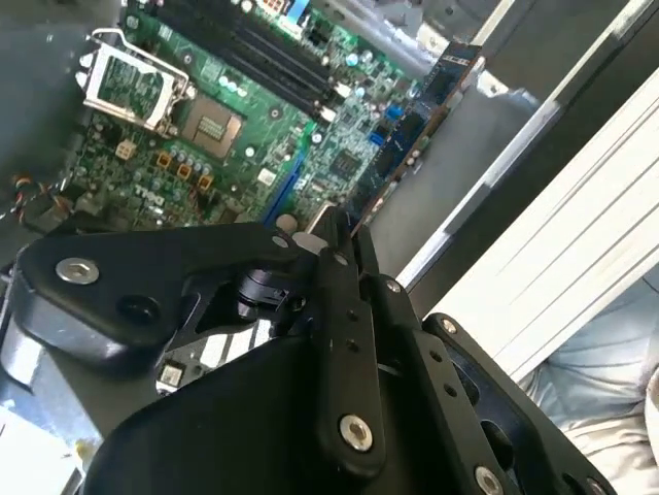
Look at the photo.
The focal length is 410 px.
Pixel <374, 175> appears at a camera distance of 15.3cm.
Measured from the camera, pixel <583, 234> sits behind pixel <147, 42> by 11.4cm.
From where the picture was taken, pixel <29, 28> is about 22.2cm away.
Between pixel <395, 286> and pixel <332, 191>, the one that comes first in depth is pixel <395, 286>.
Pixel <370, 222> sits 37.9cm from the camera.
